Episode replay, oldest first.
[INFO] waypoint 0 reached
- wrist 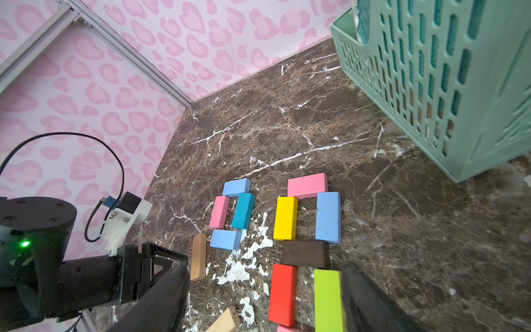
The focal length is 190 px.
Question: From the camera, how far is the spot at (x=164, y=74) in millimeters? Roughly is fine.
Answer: 725 millimetres

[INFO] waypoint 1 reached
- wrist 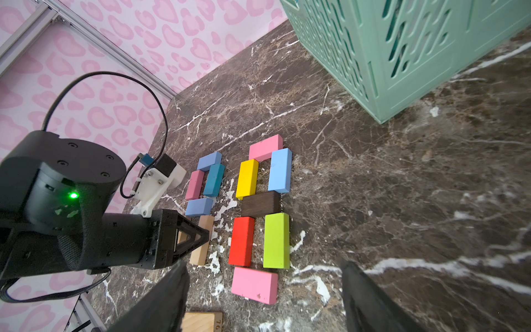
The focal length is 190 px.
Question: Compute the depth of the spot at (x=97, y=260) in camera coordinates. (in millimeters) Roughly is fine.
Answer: 191 millimetres

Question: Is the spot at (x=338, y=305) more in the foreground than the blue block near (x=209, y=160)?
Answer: Yes

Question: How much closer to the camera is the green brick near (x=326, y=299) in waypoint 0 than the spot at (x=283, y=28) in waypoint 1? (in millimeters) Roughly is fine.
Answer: 246 millimetres

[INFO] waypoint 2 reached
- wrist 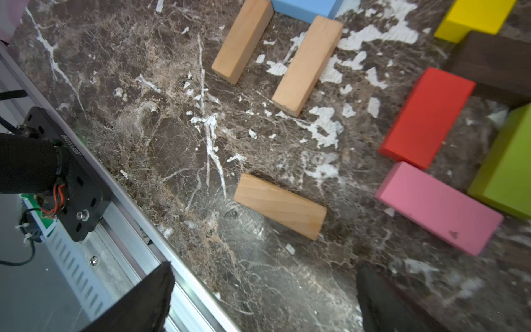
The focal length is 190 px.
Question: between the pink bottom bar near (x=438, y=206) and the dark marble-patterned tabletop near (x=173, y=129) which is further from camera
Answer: The dark marble-patterned tabletop

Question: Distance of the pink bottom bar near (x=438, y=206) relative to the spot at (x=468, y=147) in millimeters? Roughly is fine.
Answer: 49 millimetres

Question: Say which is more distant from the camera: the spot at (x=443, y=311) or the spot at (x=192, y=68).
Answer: The spot at (x=192, y=68)

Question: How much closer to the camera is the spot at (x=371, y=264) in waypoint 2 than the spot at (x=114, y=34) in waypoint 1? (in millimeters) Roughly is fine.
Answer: 498 millimetres

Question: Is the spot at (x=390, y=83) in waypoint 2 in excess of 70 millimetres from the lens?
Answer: Yes

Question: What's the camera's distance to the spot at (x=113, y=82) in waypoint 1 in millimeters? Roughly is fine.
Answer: 693 millimetres

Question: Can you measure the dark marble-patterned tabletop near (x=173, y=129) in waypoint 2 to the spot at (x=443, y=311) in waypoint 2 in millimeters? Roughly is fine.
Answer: 271 millimetres

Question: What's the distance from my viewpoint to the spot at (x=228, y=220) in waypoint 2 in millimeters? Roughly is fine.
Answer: 178 millimetres

